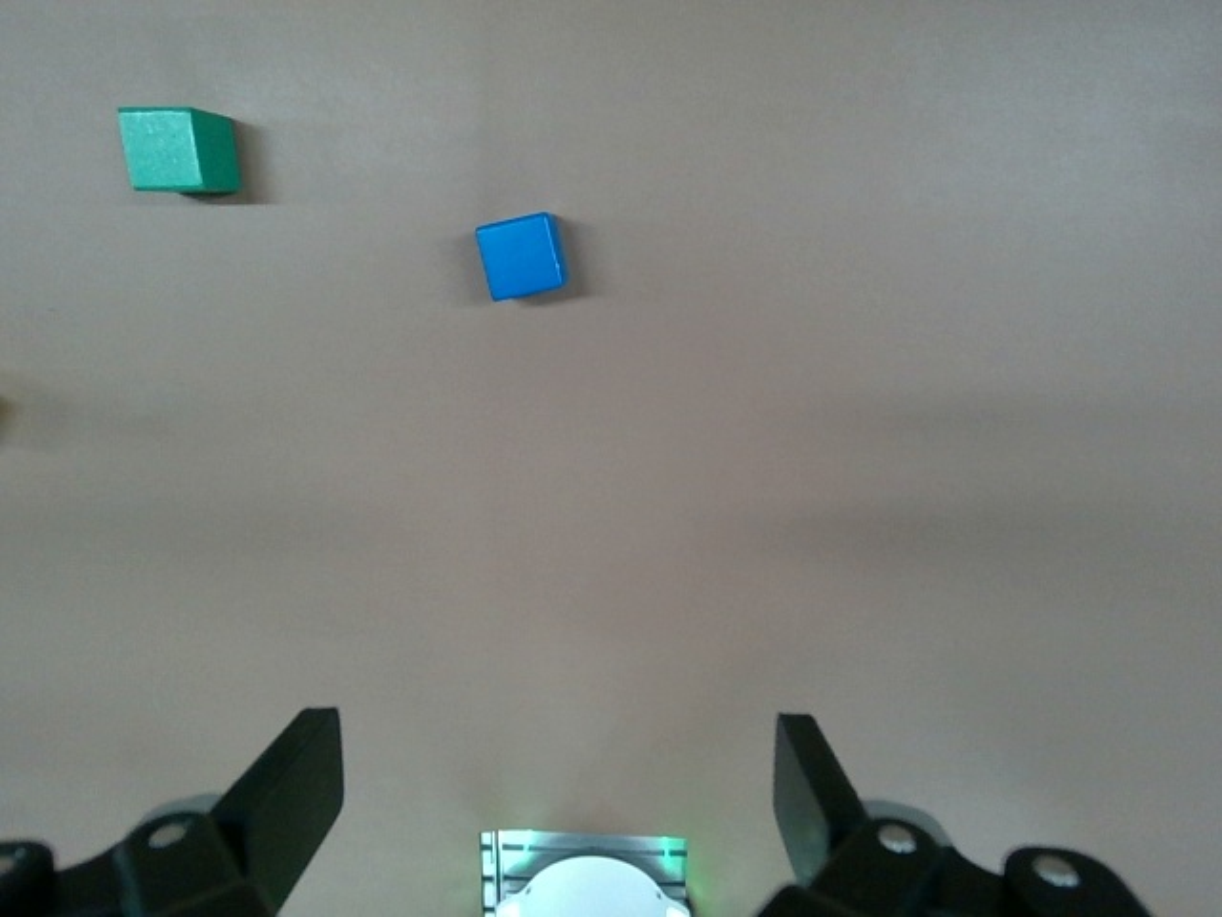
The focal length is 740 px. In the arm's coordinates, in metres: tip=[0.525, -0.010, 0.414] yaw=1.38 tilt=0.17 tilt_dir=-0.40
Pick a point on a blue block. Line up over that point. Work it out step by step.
Blue block: pixel (520, 249)
Spot straight below the gripper: (614, 388)
Error right in the image ≈ -0.060 m
Error up in the image ≈ 0.104 m
Image right, in the arm's axes = (cos(yaw), sin(yaw)) = (cos(1.38), sin(1.38)) = (0.190, 0.982)
Image up, in the arm's axes = (-sin(yaw), cos(yaw)) = (-0.982, 0.190)
Move = error right × image right + error up × image up = -0.060 × (0.190, 0.982) + 0.104 × (-0.982, 0.190) = (-0.114, -0.039) m
New position = tip + move = (0.525, -0.010) + (-0.114, -0.039) = (0.411, -0.049) m
Distance to move = √((-0.114)² + (-0.039)²) = 0.120 m
Lined up before the move (within 0.02 m)? 0.120 ≥ 0.02, so no
